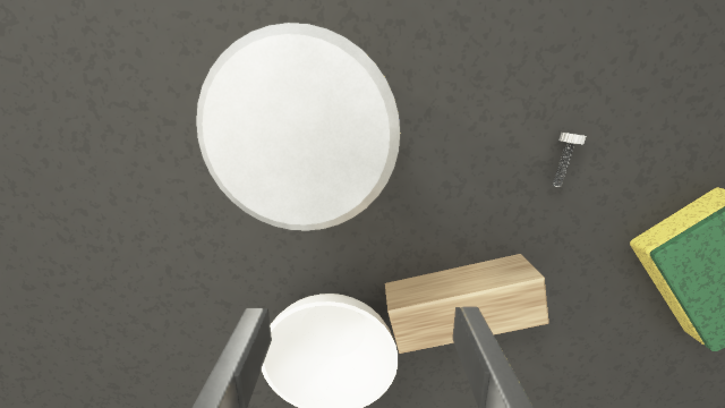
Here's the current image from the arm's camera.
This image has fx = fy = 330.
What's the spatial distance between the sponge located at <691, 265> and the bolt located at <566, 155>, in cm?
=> Going straight from the sponge located at <691, 265> to the bolt located at <566, 155> covers 11.7cm.
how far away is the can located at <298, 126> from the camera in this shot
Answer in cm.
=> The camera is separated from the can located at <298, 126> by 11.5cm.
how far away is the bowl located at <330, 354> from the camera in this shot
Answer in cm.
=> From the lens, the bowl located at <330, 354> is about 27.4cm away.
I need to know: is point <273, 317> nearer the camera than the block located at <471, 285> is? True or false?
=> false
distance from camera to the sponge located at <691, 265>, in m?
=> The camera sees the sponge located at <691, 265> at a depth of 0.224m.
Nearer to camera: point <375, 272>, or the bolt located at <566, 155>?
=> Looking at point <375, 272> and the bolt located at <566, 155>, what sits nearer the lens is the bolt located at <566, 155>.
